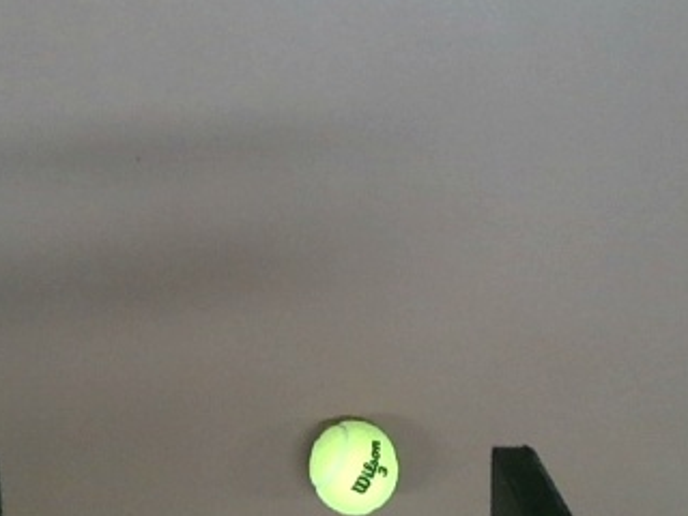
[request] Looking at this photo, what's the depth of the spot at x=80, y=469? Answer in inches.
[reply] ~27.5 inches
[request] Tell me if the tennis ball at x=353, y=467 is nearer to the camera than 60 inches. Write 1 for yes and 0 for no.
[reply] 1
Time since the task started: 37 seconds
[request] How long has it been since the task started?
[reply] It has been 37 seconds since the task started.
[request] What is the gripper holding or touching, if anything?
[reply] The gripper does not appear to be holding or touching anything.
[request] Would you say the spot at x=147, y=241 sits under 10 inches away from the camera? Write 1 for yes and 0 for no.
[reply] 0
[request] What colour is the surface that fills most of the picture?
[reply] Dull greyish brown
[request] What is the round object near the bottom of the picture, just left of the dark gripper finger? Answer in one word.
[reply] Ball
